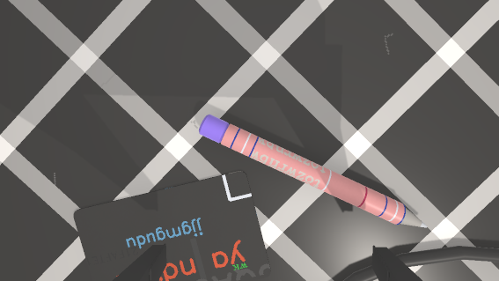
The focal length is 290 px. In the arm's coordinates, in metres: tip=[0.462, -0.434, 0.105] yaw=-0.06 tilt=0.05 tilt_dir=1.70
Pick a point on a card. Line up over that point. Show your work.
Card: at (192, 232)
Spot straight below the gripper: (269, 230)
Offset right in the picture ~ -0.038 m
Offset up in the picture ~ -0.001 m
Picture right, in the arm's axes = (cos(yaw), sin(yaw)) = (cos(-0.06), sin(-0.06)) = (0.998, -0.060)
Picture up, in the arm's axes = (-sin(yaw), cos(yaw)) = (0.060, 0.998)
Move = offset right * picture right + offset up * picture up = -0.038 * (0.998, -0.060) + (-0.001) * (0.060, 0.998) = (-0.038, 0.001) m
Target = tip + move = (0.462, -0.434) + (-0.038, 0.001) = (0.424, -0.433) m
Distance to move = sqrt((-0.038)**2 + 0.001**2) = 0.038 m
Lined up to begin with (within 0.02 m)? 0.038 >= 0.02, so no
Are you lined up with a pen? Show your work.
Pen: at (307, 171)
Spot straight below the gripper: (269, 230)
Offset right in the picture ~ 0.016 m
Offset up in the picture ~ 0.032 m
Picture right, in the arm's axes = (cos(yaw), sin(yaw)) = (cos(-0.06), sin(-0.06)) = (0.998, -0.060)
Picture up, in the arm's axes = (-sin(yaw), cos(yaw)) = (0.060, 0.998)
Move = offset right * picture right + offset up * picture up = 0.016 * (0.998, -0.060) + 0.032 * (0.060, 0.998) = (0.018, 0.031) m
Target = tip + move = (0.462, -0.434) + (0.018, 0.031) = (0.480, -0.403) m
Distance to move = sqrt(0.018**2 + 0.031**2) = 0.036 m
Lined up (within 0.02 m)? 0.036 >= 0.02, so no
